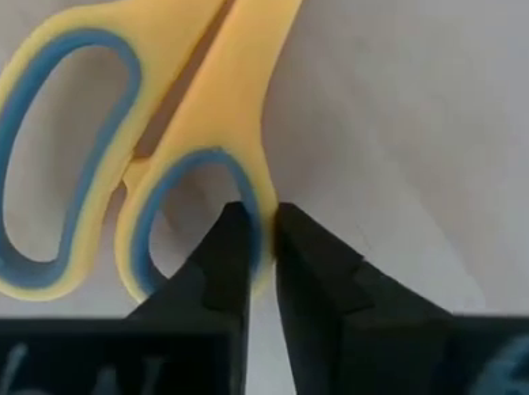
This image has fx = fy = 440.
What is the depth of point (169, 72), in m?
0.097
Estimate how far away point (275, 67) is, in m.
0.107
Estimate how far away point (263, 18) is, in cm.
9.8
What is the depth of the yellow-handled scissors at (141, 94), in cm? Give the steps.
Physical span ≈ 5.9 cm
Endpoints: (4, 69), (260, 117)
Span in pixels = √((260 − 4)² + (117 − 69)²) = 260 px
Distance from the camera = focal length × physical span / span in pixels = 440 × 5.9 / 260 = 10.0 cm
